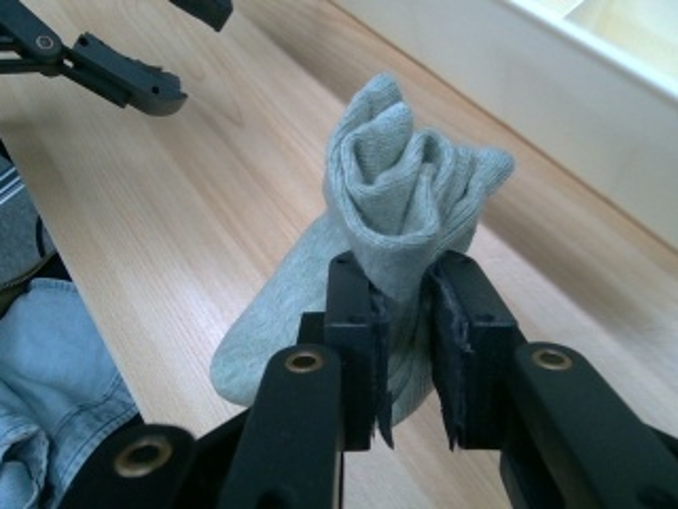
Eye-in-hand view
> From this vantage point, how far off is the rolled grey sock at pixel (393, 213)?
90 mm
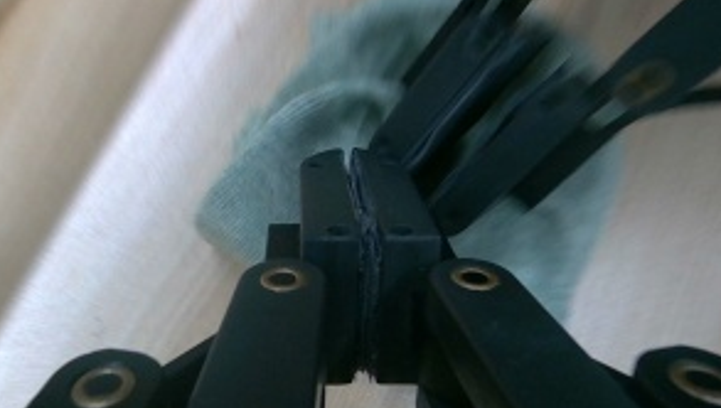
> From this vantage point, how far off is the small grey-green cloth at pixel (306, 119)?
106 mm
